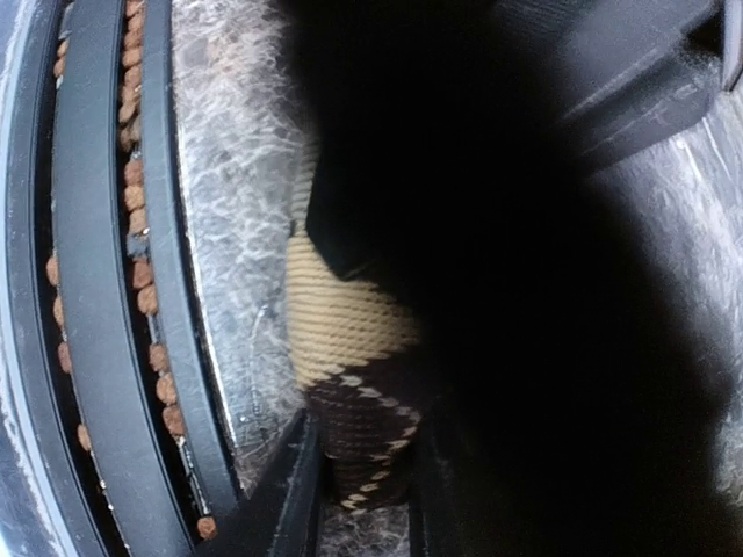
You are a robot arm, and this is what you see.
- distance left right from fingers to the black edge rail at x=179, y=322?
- 47 mm to the left.
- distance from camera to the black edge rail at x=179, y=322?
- It's about 94 mm away.
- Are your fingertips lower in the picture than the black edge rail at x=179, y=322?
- Yes.
